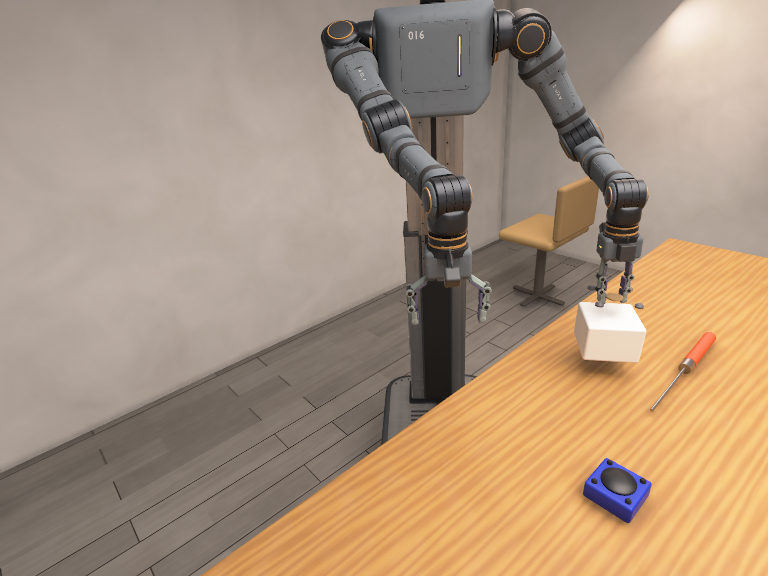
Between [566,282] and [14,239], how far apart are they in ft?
9.72

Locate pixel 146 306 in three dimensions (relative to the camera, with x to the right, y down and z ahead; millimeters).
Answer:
(-1096, 85, 2112)

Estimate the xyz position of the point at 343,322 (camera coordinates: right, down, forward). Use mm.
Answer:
(-250, 213, 2827)

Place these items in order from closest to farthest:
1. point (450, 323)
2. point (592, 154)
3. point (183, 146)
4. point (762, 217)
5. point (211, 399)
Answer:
point (592, 154)
point (450, 323)
point (183, 146)
point (211, 399)
point (762, 217)

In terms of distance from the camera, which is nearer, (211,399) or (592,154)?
(592,154)

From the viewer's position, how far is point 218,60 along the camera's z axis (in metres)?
2.00

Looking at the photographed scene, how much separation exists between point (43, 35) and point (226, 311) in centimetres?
133.1

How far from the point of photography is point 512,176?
359.0 cm

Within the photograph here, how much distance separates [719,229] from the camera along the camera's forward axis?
2.67m

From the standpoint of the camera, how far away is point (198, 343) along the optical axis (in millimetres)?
2340

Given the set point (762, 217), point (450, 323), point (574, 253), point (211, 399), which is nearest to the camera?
point (450, 323)

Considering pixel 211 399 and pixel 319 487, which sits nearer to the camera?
pixel 319 487

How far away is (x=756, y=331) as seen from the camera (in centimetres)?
119.2

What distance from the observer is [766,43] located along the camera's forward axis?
224.8cm

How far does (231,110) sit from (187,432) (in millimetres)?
1477

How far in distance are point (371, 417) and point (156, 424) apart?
1.00 metres

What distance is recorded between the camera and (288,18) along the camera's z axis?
215.1 cm

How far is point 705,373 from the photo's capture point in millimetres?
1059

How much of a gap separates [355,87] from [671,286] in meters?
1.14

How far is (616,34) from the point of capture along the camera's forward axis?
2.72 m

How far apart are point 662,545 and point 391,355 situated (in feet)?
5.95

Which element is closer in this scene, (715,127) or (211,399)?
(211,399)

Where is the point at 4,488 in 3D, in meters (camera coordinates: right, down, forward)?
(-1.528, 0.808, 1.844)
